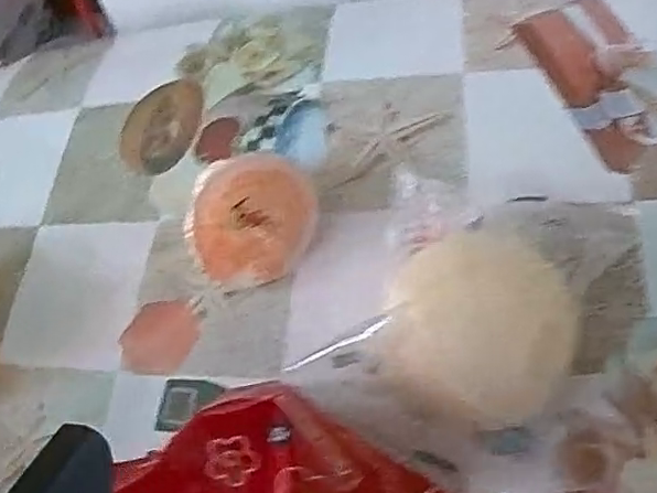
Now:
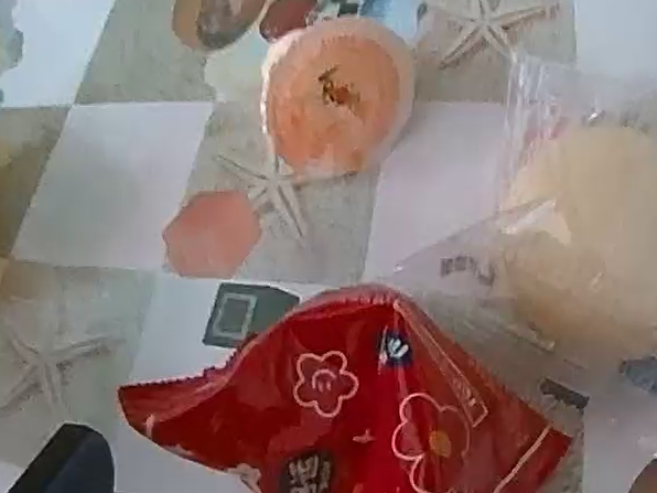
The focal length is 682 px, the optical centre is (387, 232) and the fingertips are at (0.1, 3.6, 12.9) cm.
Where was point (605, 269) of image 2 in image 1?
[457, 361]
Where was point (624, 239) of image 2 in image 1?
[471, 335]
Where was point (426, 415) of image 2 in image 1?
[300, 483]
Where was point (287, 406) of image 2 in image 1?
[204, 479]
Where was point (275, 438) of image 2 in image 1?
out of view
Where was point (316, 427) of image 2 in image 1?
out of view
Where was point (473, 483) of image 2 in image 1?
out of view
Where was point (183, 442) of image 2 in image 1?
out of view
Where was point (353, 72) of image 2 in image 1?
[261, 200]
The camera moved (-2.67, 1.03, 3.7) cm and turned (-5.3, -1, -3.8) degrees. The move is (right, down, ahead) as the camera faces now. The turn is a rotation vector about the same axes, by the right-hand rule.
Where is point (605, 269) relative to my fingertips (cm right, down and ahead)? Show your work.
In image 1: (457, 361)
Lens distortion: small
Corrected for the turn = (457, 361) rotated by (5.3, 1, 3.8) degrees = (462, 301)
Shift in x = 462 - 605 = -143 px
Pixels from centre = 462 - 387 = 75 px
Depth = (focal length · move right - pixels from centre · move ahead) / shift = (682 · (-2.67) - 75 · 3.7) / (-143) = (-1820.94 - 277.5) / (-143) = -2098.44 / (-143) = 14.7 cm
Right of the camera ≈ 4.9 cm
Down from the camera ≈ 0.8 cm
Offset = (right, down, depth) - fingertips = (4.9, 0.8, 14.7) - (0.1, 3.6, 12.9) = (4.8, -2.8, 1.8) cm
Is that point where the fingertips would close? no
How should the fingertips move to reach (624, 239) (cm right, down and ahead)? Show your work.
In image 1: (471, 335)
Lens distortion: small
Corrected for the turn = (471, 335) rotated by (5.3, 1, 3.8) degrees = (477, 277)
Shift in x = 477 - 624 = -147 px
Pixels from centre = 477 - 387 = 90 px
Depth = (focal length · move right - pixels from centre · move ahead) / shift = (682 · (-2.67) - 90 · 3.7) / (-147) = (-1820.94 - 333) / (-147) = -2153.94 / (-147) = 14.7 cm
Right of the camera ≈ 5.3 cm
Down from the camera ≈ 0.2 cm
Offset = (right, down, depth) - fingertips = (5.3, 0.2, 14.7) - (0.1, 3.6, 12.9) = (5.2, -3.4, 1.8) cm
Is that point where the fingertips would close? no
